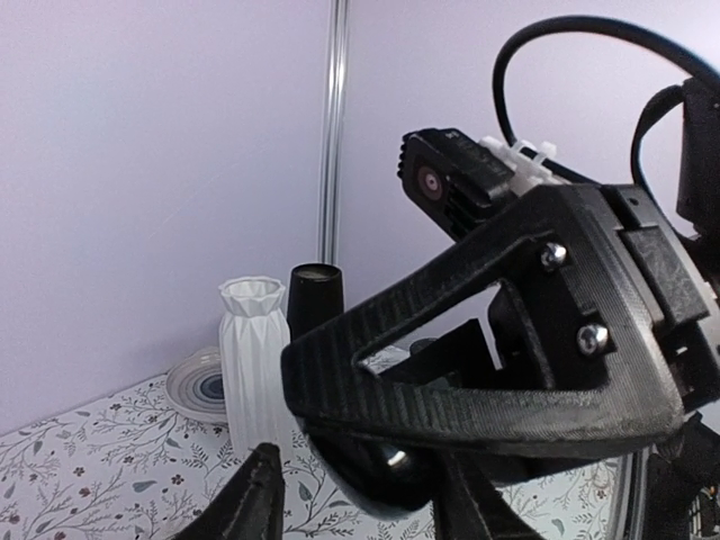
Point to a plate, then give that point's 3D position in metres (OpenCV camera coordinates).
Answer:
(200,385), at (-0.255, 0.197, 0.573)

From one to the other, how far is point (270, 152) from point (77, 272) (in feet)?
1.353

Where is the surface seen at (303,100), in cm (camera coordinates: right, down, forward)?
(-11.0, -33.7, 73.3)

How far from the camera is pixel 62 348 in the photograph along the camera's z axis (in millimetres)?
450

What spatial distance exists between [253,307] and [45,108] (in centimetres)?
40.0

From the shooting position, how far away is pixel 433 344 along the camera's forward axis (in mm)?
129

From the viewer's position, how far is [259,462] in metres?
0.079

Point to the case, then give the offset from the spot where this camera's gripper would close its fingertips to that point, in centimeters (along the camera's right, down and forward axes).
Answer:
[377,473], offset (0.4, -0.7, -2.0)

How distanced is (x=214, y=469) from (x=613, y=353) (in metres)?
0.489

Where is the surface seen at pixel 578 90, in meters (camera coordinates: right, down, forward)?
(0.356, -0.280, 0.501)

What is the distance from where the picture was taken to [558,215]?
80mm

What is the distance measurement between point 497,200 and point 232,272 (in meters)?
0.632

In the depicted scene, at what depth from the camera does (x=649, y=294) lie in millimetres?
69

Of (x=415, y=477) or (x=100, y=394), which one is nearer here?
(x=415, y=477)

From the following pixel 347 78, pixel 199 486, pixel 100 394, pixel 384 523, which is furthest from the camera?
pixel 347 78

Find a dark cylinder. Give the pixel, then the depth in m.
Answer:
[315, 295], 0.509 m

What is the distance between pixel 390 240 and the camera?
2.581ft

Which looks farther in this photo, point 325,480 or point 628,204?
point 325,480

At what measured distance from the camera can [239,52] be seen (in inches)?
23.01

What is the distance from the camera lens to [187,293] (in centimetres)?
62.2

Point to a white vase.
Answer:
(257, 360)
